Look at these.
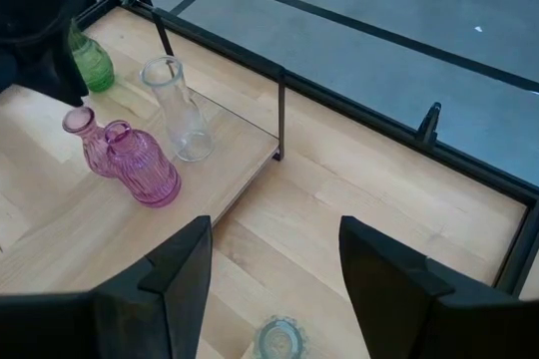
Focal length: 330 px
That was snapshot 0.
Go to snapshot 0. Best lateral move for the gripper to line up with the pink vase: left.
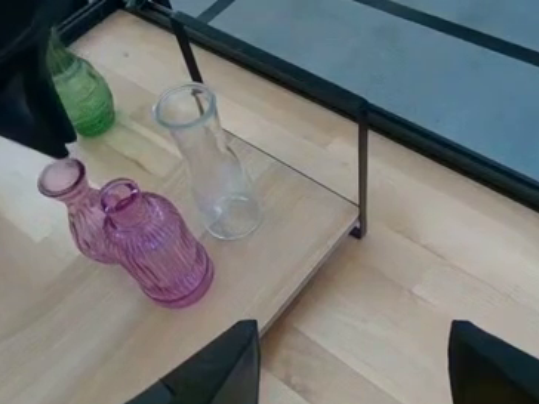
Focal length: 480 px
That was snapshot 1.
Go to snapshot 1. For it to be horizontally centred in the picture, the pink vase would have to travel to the right.
